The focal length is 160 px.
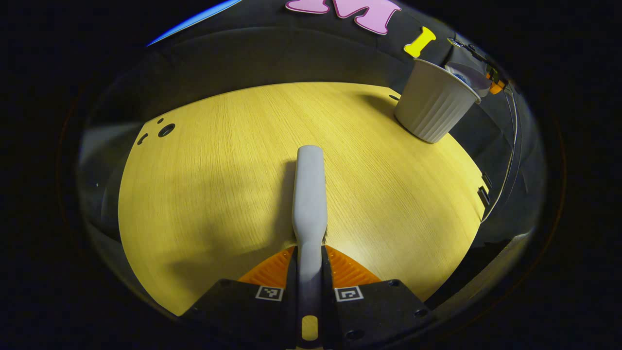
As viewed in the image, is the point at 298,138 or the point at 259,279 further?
the point at 298,138

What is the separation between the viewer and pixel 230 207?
0.190 m

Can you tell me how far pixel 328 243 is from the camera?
187 millimetres

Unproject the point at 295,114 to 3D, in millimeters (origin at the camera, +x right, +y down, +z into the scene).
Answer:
(-37, -166, 330)

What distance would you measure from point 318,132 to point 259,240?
248mm

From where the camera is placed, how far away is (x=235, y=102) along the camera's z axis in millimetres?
328

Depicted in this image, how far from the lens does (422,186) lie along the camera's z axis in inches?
10.49

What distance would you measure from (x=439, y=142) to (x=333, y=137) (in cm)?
41.5

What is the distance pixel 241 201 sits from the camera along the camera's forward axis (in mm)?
199

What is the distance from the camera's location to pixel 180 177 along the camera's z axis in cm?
19.6

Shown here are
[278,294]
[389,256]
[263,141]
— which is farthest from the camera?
[263,141]

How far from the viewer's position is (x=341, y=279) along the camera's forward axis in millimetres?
88

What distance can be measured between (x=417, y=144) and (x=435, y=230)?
0.269 meters

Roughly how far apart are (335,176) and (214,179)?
0.196 metres

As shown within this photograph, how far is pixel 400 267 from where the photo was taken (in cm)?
17.2

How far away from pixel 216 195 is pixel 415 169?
0.385 meters

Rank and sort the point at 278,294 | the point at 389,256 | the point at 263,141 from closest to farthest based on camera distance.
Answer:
the point at 278,294, the point at 389,256, the point at 263,141

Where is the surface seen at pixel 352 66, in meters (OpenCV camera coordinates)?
(0.159, -0.486, 0.434)

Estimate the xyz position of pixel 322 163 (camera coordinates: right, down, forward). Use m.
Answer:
(0.014, -0.021, 0.195)

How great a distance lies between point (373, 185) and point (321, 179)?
0.394ft

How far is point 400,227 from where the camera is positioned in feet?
0.693

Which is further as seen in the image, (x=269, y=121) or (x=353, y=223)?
(x=269, y=121)

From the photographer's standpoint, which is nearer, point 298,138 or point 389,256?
point 389,256
